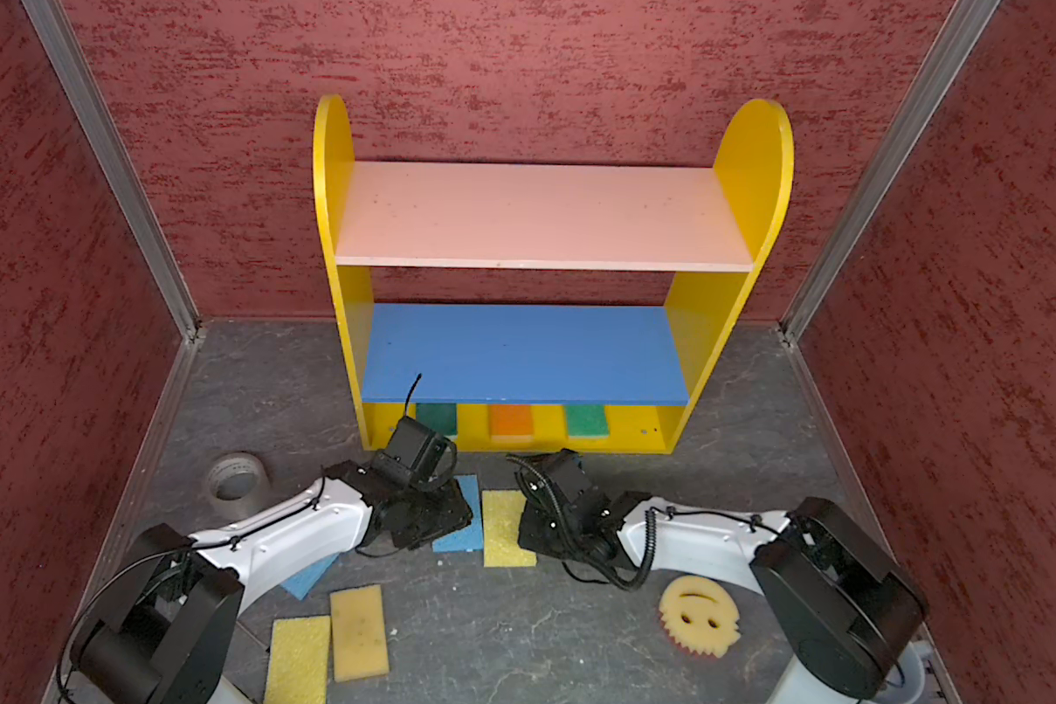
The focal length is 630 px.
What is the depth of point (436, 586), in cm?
90.6
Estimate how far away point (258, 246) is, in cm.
113.1
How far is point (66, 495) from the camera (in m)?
0.90
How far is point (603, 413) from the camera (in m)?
1.08
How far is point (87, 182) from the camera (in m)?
0.95
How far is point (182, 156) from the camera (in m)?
1.00
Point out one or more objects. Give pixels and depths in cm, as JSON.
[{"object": "yellow sponge", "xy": [297, 668], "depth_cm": 81.8}, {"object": "bright green sponge", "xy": [585, 421], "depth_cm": 105.6}, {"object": "tan yellow sponge", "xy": [358, 623], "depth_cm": 84.9}, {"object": "clear tape roll", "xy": [232, 477], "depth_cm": 100.8}]
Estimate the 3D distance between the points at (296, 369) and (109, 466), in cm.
33.9
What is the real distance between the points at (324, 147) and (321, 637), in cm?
61.3
